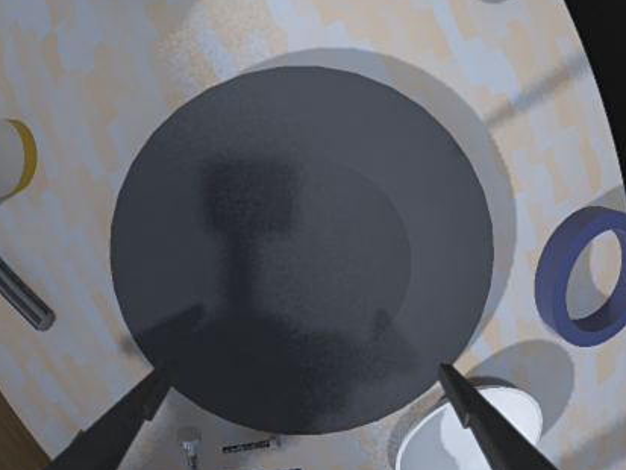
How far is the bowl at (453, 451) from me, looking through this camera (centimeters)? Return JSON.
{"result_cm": 28}
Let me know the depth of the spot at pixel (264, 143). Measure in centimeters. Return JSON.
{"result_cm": 22}
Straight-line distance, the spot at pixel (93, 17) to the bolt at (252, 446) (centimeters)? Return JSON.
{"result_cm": 32}
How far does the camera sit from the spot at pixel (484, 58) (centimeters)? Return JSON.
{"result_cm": 22}
